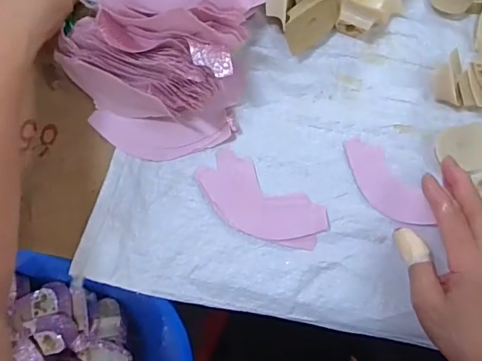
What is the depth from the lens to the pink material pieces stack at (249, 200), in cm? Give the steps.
Edges: (200, 169), (315, 244)
True size parallel to the image plane ≈ 12.8 cm
Size in pixels = sqrt((315 - 200)^2 + (244 - 169)^2) = 137 px
Focal length ≈ 470 px
Depth = focal length * true size / size in pixels = 470 * 12.8 / 137 = 43.9 cm
